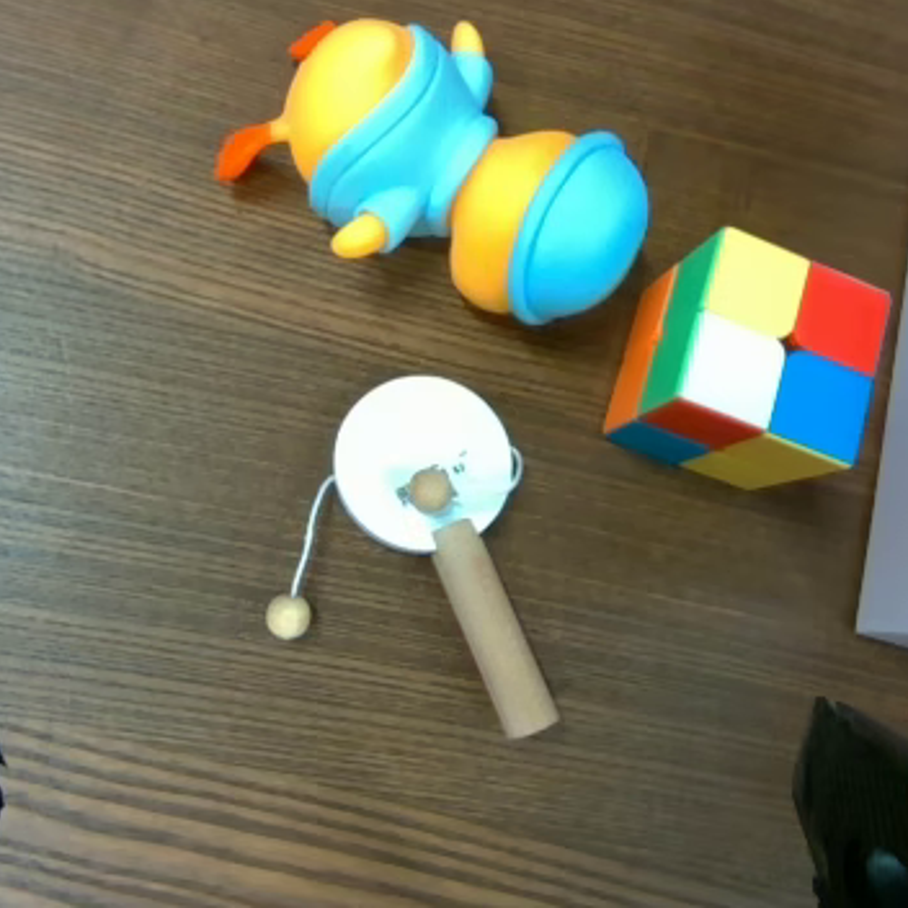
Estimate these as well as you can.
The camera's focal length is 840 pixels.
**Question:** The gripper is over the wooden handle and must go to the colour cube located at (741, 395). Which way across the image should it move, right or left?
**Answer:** right

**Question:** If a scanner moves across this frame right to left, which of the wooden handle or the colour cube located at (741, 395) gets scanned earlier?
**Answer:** the colour cube

